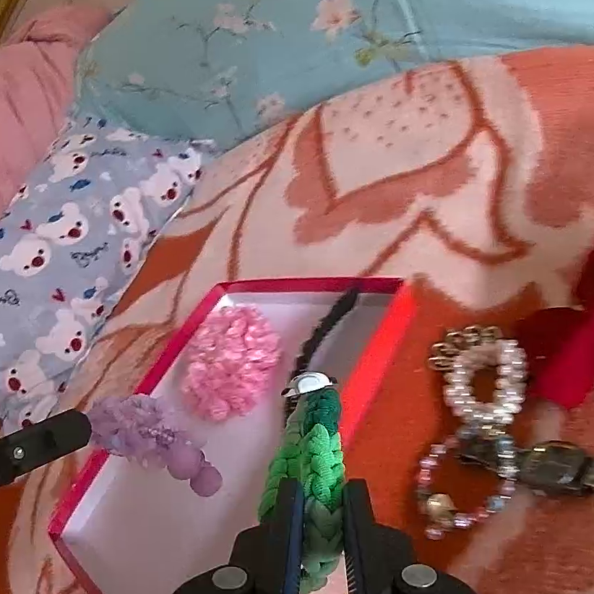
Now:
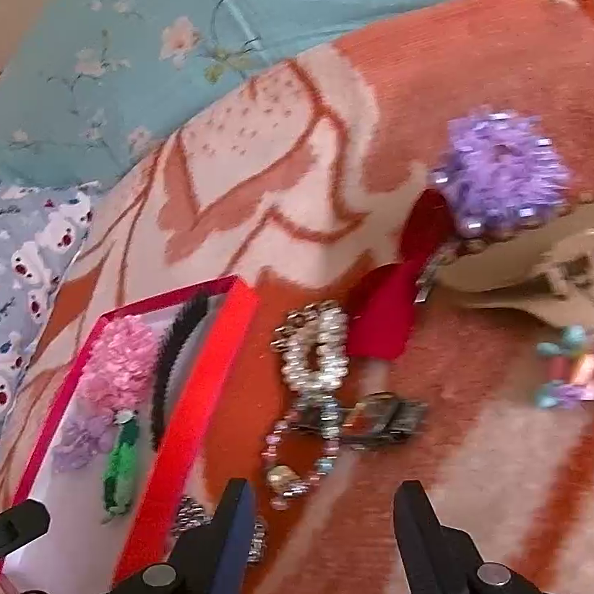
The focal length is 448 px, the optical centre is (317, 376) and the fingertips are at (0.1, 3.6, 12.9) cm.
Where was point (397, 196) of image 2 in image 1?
[565, 235]
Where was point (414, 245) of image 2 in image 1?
out of view
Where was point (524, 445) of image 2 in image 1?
out of view
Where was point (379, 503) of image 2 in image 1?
[560, 553]
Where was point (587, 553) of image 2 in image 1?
out of view
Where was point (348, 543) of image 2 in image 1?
[525, 587]
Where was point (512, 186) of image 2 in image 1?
out of view
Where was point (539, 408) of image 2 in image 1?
out of view
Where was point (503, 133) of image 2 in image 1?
out of view
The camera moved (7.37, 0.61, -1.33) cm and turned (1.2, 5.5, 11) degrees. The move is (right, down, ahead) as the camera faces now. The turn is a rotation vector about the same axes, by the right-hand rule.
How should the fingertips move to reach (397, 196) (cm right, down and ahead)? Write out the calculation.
In image 1: (565, 235)
Lens distortion: too large to triangulate
Depth ≈ 31.1 cm
Right of the camera ≈ 5.9 cm
Down from the camera ≈ -13.4 cm
Offset = (right, down, depth) - fingertips = (5.9, -13.4, 31.1) - (0.1, 3.6, 12.9) = (5.8, -17.0, 18.2) cm
Between the fingers? no
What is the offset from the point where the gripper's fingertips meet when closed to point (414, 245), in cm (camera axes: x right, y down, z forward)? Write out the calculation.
In image 1: out of view, so can't triangulate
Depth ≈ 24.8 cm
Right of the camera ≈ 5.6 cm
Down from the camera ≈ -7.6 cm
Offset = (right, down, depth) - fingertips = (5.6, -7.6, 24.8) - (0.1, 3.6, 12.9) = (5.5, -11.2, 11.9) cm
Between the fingers? no
